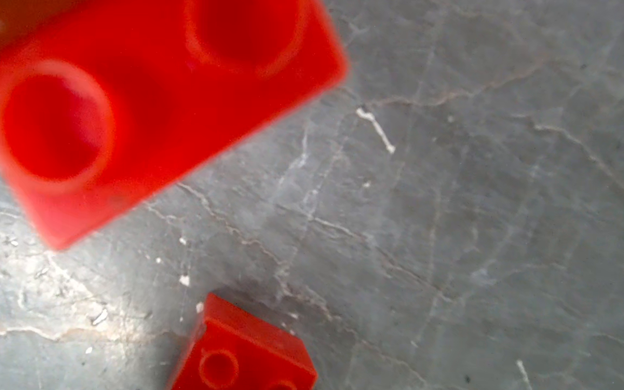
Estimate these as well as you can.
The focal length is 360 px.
Input: Does the surface at (x=365, y=191) fall at a range of less than 20 cm from the camera? True or false?
Output: True.
Input: I want to know how far the dark grey marbled counter at (x=529, y=163) is from the camera. Roughly is fine.
Output: About 12 cm.
Input: does the surface at (x=389, y=187) exceed 30 cm in distance from the camera
True or false?
Output: False.
